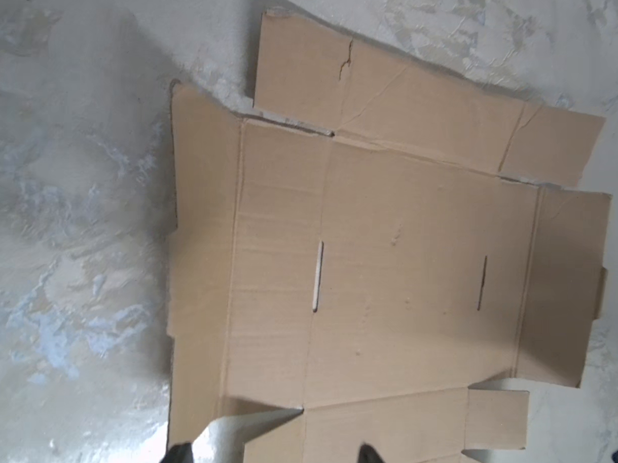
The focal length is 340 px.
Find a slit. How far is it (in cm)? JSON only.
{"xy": [319, 287], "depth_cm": 20.4}
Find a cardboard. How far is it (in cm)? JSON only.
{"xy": [380, 276], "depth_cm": 22.1}
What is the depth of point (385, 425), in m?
0.239
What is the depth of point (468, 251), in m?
0.252
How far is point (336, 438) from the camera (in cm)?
22.3
